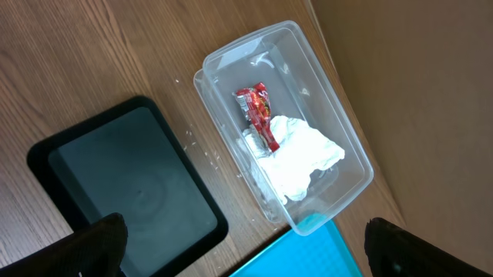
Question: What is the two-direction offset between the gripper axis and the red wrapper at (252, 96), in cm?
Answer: It's 0.8 centimetres right and 6.1 centimetres down.

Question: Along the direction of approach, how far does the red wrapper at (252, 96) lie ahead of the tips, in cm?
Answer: 38.2 centimetres ahead.

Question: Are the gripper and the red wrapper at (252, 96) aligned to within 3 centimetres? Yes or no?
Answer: No.

